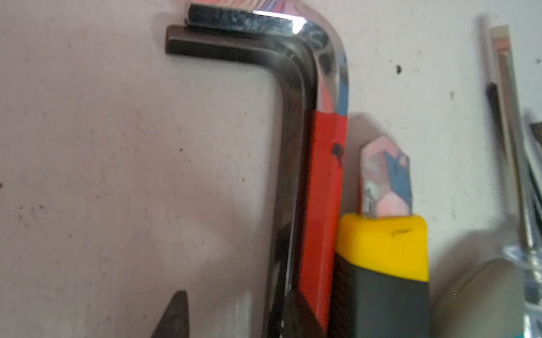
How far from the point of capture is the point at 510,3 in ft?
0.402

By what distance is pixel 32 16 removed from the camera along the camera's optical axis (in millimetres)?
85

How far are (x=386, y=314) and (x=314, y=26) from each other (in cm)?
8.2

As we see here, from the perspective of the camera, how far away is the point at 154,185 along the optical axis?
10.1 cm

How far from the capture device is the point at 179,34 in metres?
0.092

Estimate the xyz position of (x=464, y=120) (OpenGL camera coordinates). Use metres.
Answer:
(0.066, 0.017, -0.125)

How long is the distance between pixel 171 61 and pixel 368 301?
3.42 inches

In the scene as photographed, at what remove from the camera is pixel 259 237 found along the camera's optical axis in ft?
0.370

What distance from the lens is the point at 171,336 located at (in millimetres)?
79

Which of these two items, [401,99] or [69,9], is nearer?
[69,9]

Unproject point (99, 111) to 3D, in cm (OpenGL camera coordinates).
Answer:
(-5.1, 1.6, -9.4)

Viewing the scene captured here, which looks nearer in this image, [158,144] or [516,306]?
[158,144]

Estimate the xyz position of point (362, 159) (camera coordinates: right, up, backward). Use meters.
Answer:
(0.027, 0.003, -0.106)

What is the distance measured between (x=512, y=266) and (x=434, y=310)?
2.9 centimetres

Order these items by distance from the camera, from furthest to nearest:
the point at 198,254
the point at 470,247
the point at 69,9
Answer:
the point at 470,247 > the point at 198,254 > the point at 69,9

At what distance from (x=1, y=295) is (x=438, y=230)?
0.140 m

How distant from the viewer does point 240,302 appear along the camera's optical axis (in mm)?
114

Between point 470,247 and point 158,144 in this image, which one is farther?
point 470,247

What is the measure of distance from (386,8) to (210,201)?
8.2 centimetres

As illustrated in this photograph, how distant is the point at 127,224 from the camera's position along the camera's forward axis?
0.101 metres

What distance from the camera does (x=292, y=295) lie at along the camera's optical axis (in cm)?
9.9

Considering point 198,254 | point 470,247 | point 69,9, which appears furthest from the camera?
point 470,247

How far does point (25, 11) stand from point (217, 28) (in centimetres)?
5.5
